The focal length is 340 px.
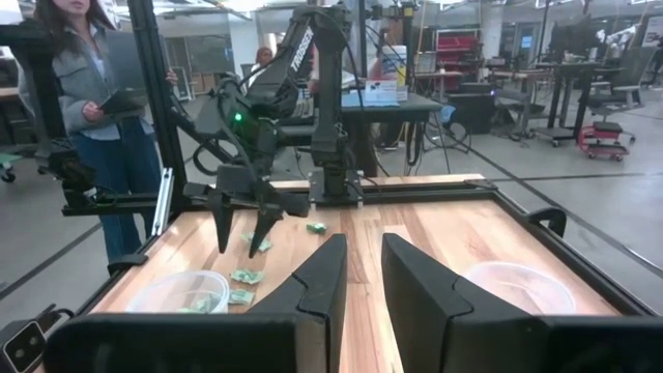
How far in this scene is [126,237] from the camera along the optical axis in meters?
1.404

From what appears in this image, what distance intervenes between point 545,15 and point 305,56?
459.3cm

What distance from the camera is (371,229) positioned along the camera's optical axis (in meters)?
0.685

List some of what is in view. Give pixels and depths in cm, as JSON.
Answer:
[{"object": "person", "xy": [88, 114], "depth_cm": 121.7}]

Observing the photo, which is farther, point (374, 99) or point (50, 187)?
point (50, 187)

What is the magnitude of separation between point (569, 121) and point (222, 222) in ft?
17.170

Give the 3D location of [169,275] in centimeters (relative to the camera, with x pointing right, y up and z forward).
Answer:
(-27.3, -14.4, 56.0)

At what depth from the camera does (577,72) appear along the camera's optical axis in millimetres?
4114

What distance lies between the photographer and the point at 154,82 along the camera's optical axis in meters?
0.686

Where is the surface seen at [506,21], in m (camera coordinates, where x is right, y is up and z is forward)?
(2.074, 2.003, 3.980)

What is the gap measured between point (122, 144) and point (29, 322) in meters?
1.162

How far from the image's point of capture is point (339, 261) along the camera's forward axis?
8.3 cm

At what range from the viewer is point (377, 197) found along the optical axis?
806 mm

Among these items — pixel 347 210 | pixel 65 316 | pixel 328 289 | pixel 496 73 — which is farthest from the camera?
pixel 496 73

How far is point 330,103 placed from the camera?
2.298 feet

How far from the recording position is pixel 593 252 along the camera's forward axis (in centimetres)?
219.8

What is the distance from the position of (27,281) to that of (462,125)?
4.506m

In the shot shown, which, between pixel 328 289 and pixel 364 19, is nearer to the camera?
pixel 328 289
